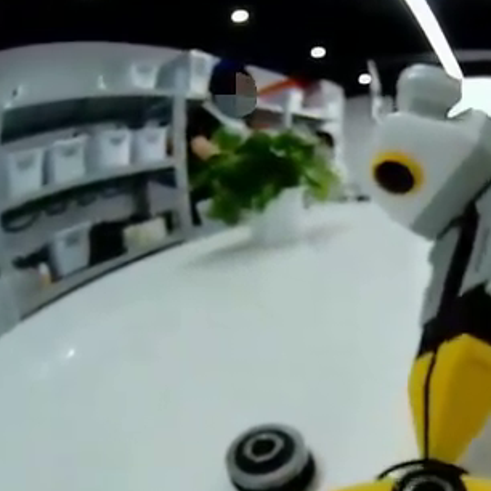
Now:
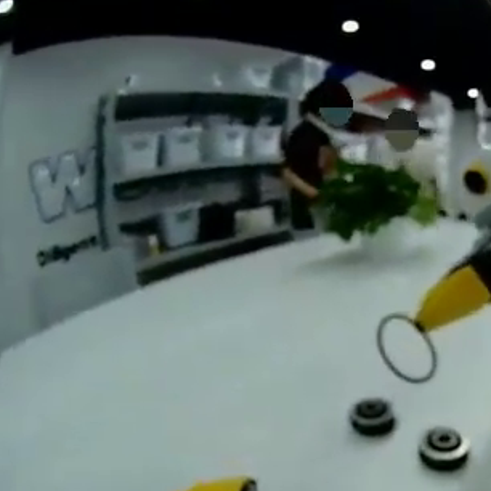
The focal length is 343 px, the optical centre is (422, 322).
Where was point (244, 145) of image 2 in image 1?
[130, 150]
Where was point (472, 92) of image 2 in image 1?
[363, 77]
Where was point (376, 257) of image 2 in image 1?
[268, 238]
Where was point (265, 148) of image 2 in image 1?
[151, 152]
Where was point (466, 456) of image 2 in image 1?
out of view
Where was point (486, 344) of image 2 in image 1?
hidden
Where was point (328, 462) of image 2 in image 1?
out of view
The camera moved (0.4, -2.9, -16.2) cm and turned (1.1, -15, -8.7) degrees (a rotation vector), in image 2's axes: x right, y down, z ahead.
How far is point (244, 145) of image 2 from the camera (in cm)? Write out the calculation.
Match in image 1: (130, 150)
Lens distortion: too large to triangulate
Estimated depth ≈ 191.3 cm
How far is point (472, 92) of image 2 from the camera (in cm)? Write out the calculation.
Match in image 1: (363, 77)
Lens distortion: too large to triangulate
Estimated depth ≈ 445.7 cm
